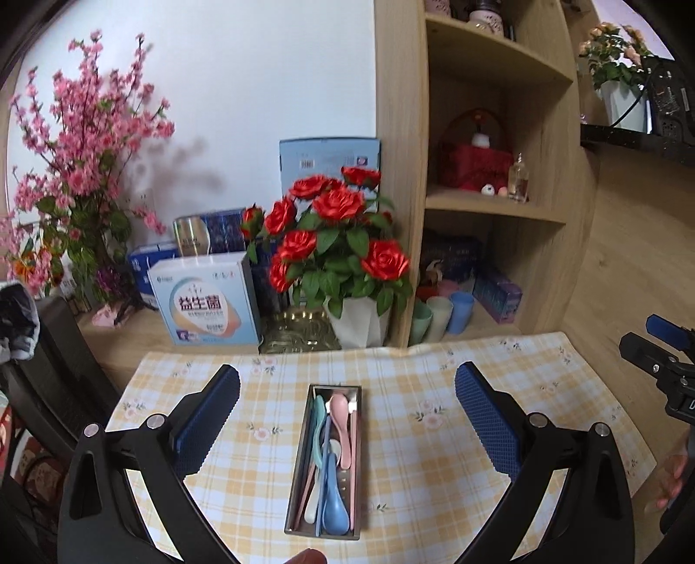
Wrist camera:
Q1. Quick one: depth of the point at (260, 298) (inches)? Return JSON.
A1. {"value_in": 29.4}

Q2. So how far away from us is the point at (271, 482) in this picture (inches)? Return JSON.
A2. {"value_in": 12.7}

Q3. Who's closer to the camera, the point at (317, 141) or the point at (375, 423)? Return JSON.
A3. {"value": "point at (375, 423)"}

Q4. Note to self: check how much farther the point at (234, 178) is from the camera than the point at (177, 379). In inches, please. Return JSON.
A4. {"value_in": 9.1}

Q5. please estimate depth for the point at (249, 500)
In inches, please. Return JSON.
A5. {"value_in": 11.4}

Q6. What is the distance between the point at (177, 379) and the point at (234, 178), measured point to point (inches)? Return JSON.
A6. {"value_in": 23.5}

